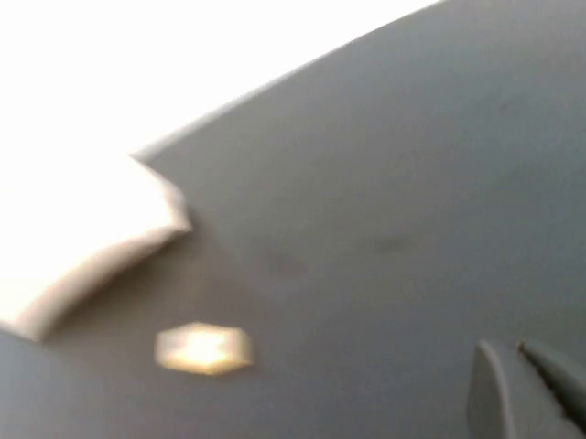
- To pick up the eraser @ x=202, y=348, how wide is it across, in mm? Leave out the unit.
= 36
